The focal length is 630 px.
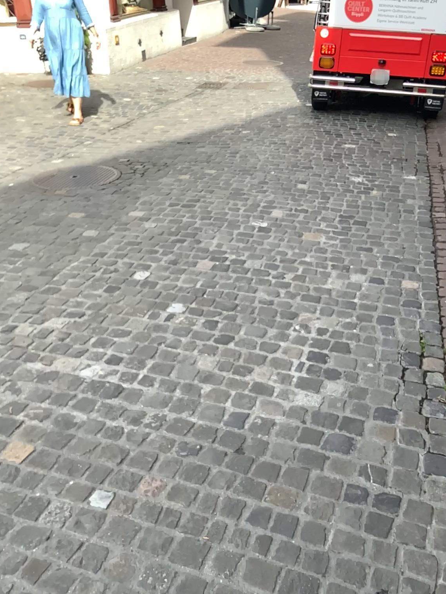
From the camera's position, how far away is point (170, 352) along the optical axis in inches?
109

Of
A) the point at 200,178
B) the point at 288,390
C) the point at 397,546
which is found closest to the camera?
the point at 397,546

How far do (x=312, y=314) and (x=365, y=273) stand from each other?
23.4 inches

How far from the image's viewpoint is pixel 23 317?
307 centimetres

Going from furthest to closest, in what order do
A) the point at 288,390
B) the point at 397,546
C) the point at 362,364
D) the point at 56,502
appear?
the point at 362,364 → the point at 288,390 → the point at 56,502 → the point at 397,546

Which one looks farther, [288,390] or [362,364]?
[362,364]

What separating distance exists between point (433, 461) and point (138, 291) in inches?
68.1

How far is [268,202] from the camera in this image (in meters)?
4.46

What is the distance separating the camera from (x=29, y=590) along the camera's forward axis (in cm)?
171

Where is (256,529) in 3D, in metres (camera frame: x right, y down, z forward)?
(0.10, 0.70, 1.89)

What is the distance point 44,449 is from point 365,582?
1.16m

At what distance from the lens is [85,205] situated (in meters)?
4.52

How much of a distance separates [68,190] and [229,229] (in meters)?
1.51

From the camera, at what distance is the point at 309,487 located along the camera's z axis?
2038 mm

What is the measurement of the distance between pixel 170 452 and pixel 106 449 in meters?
0.23

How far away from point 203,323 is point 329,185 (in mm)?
2261

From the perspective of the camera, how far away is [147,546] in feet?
6.01

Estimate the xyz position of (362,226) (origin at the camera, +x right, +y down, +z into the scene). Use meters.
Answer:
(0.91, -0.46, 4.11)

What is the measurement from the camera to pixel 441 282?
3395 millimetres

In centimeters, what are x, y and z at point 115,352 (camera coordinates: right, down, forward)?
(-47, 24, 276)

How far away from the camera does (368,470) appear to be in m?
2.11

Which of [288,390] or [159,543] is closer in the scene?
[159,543]
